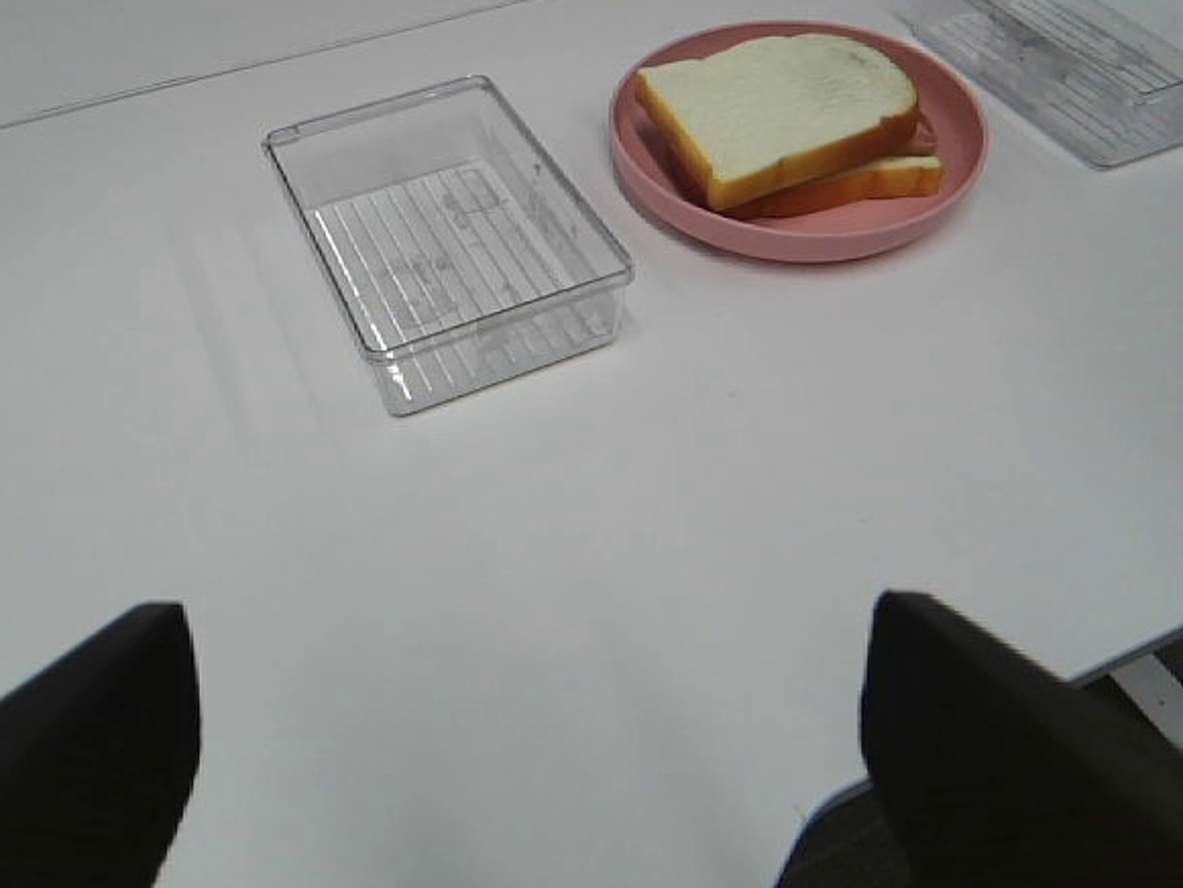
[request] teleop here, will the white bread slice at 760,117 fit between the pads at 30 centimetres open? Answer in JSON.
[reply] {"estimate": true}
